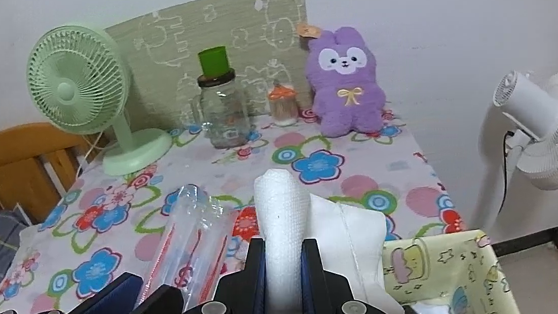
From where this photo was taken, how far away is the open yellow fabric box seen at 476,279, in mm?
About 199 millimeters
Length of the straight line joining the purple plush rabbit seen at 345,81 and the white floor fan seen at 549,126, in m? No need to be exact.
About 0.46 meters
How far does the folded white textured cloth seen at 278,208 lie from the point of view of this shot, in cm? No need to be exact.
About 12 centimeters
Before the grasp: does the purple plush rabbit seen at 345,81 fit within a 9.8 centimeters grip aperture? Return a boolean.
False
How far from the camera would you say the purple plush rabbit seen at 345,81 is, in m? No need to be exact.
About 0.53 meters
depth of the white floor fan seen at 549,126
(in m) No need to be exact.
About 0.47 meters
